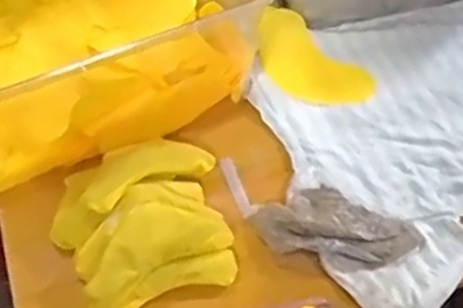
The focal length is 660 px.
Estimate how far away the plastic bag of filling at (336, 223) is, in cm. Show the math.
Edge pixels: (257, 208), (415, 248)
Actual size ≈ 12.7 cm
Apparent size = sqrt((415 - 257)^2 + (248 - 208)^2) = 163 px
Depth = focal length * actual size / apparent size = 660 * 12.7 / 163 = 51.4 cm
